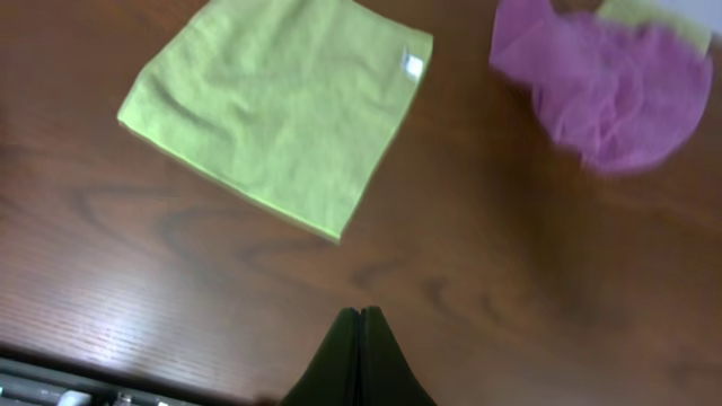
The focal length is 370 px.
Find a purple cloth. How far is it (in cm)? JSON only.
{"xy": [617, 78], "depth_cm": 48.1}
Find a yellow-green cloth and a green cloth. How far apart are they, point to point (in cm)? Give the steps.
Yellow-green cloth: at (625, 16), depth ≈ 56.2 cm
Green cloth: at (272, 95), depth ≈ 45.4 cm
Difference across the image ≈ 54.4 cm
Depth difference = 56.2 − 45.4 = 10.8 cm
Total distance = √(difference across the image² + depth difference²) = √(54.4² + 10.8²) = 55.5 cm
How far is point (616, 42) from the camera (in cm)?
52.3
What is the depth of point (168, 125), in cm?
42.4
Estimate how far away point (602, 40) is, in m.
0.52
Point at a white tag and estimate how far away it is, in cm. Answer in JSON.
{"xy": [412, 61], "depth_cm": 49.9}
